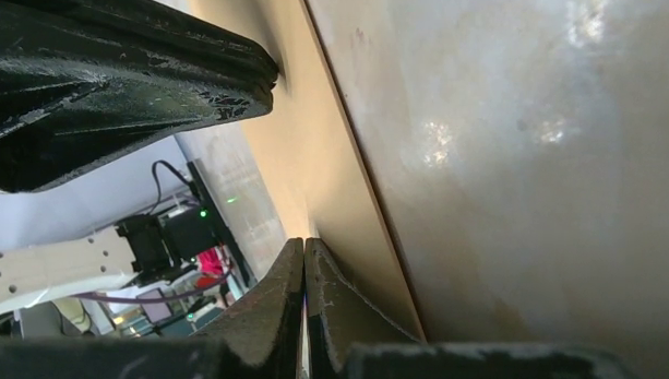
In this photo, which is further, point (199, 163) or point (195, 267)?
point (195, 267)

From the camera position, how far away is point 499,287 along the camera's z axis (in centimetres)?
6.7

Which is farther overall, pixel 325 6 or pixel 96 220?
pixel 96 220

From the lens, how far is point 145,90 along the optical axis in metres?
0.099

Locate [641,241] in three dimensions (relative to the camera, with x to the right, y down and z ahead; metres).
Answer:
(0.027, 0.005, 0.041)

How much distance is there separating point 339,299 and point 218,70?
0.054m

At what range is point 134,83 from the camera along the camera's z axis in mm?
96

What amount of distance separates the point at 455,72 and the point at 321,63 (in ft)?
0.122

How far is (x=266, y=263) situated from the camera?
1.132ft

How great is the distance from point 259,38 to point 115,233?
51.3cm

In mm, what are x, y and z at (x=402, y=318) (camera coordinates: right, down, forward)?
(15, 28, 105)

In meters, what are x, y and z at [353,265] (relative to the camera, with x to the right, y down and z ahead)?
(0.005, 0.020, 0.124)

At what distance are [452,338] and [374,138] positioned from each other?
1.60 inches

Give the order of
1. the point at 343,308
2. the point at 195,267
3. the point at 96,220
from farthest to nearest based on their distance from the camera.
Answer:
the point at 96,220, the point at 195,267, the point at 343,308

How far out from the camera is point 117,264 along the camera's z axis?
0.541 meters

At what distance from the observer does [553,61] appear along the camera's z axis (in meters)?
0.041

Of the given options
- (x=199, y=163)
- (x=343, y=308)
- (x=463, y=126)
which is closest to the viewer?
(x=463, y=126)

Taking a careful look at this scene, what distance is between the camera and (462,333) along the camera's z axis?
8.5 centimetres

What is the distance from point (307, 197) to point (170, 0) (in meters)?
0.137

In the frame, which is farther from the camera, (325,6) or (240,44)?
(240,44)

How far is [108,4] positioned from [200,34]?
1.8cm

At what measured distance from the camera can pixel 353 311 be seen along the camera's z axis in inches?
3.47

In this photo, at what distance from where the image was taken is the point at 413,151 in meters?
0.072
